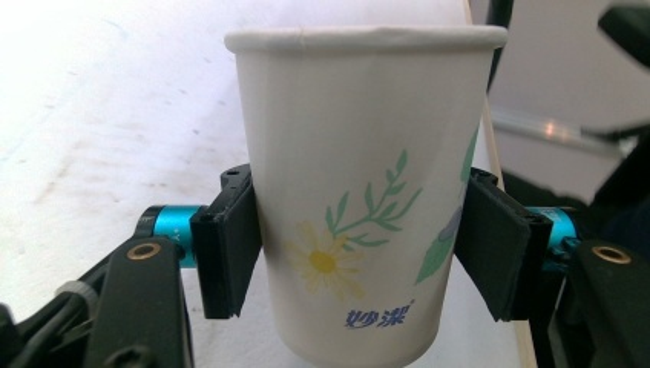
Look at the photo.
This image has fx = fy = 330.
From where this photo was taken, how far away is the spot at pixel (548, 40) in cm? 108.1 centimeters.
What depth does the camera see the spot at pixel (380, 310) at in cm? 7.9 centimeters.
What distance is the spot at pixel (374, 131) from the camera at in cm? 6.1 centimeters.
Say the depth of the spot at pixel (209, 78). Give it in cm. 25.9 centimeters.
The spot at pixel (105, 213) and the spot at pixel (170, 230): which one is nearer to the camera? The spot at pixel (170, 230).
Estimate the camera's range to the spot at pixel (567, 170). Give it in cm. 104.6 centimeters.
